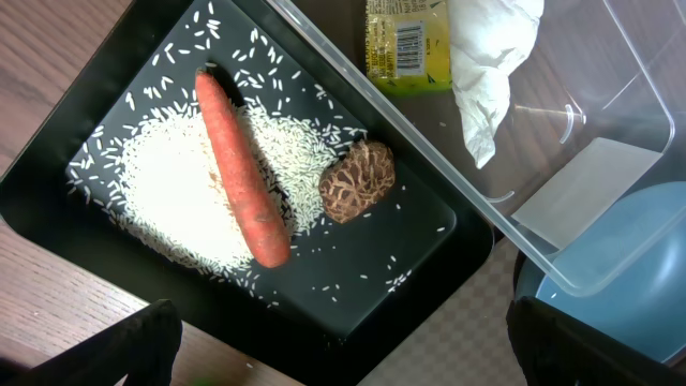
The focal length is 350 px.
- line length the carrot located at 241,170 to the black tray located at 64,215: 12 cm
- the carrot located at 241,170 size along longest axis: 13 cm
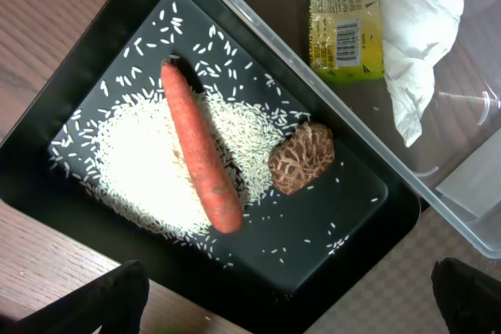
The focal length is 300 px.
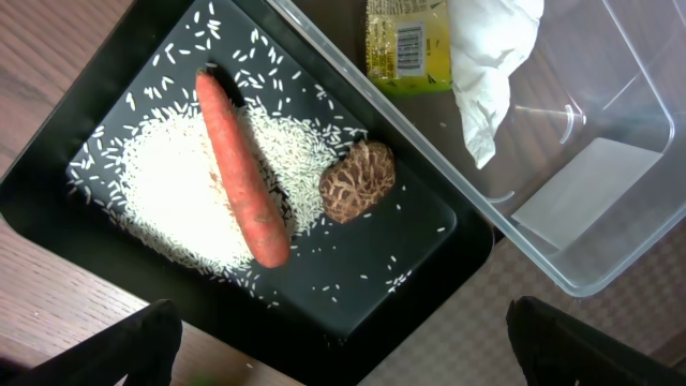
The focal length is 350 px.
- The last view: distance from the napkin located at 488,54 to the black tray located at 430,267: 17 cm
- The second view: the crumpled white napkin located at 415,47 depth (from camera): 23 cm
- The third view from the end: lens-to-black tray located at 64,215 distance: 23 cm
